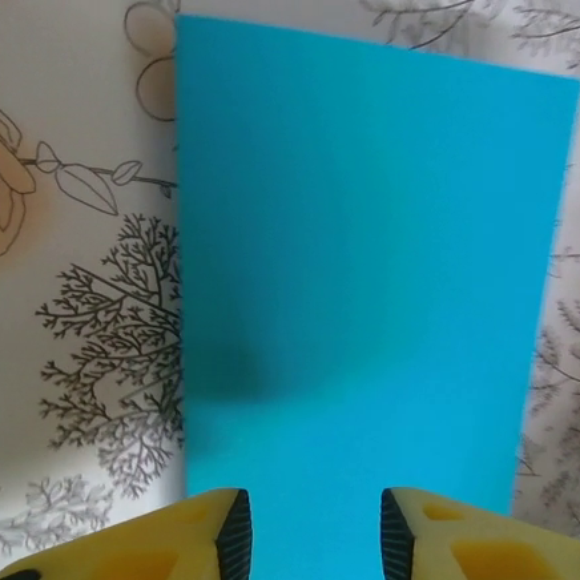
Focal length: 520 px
> fingers -> the paper located at column 369, row 266: lateral, vertical, depth in m? Use signs: + is right and down and forward.
0.012, -0.032, 0.039
